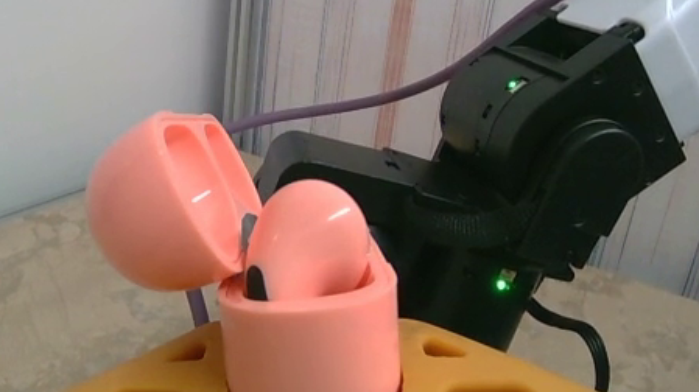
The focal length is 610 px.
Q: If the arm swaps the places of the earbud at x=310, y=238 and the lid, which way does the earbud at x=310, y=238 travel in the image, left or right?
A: Left
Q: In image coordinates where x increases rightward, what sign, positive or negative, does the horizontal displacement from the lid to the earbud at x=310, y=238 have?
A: Positive
